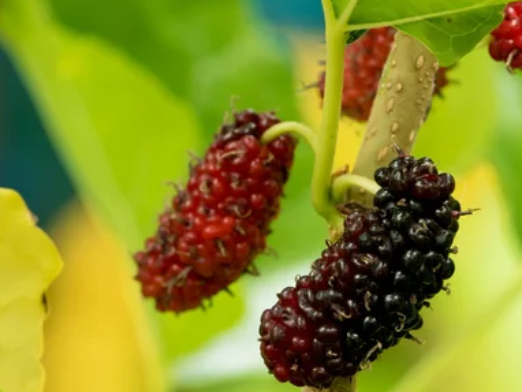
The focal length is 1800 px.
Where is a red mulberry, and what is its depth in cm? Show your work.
Location: (366, 279)
Endpoints: (284, 380), (451, 178)
Size in the image = √((451 - 284)² + (380 - 178)²) = 262 px
Physical size ≈ 2.6 cm
Distance = focal length × physical size / size in the image = 1800 × 2.6 / 262 = 17.9 cm
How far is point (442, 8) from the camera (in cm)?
17.4
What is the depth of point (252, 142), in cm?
19.8
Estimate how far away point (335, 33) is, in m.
0.184
